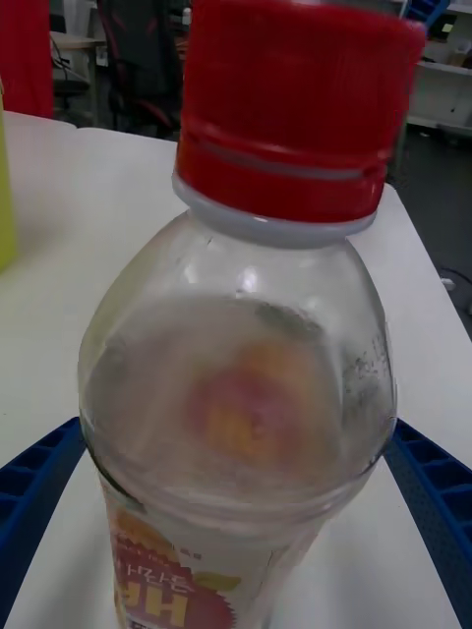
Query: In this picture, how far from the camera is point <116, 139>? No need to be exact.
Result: 68 cm, roughly.
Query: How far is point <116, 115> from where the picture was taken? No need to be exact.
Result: Looks like 252 cm.
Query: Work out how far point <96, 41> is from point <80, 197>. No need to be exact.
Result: That's roughly 301 cm.
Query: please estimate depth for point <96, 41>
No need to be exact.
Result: About 274 cm from the camera.
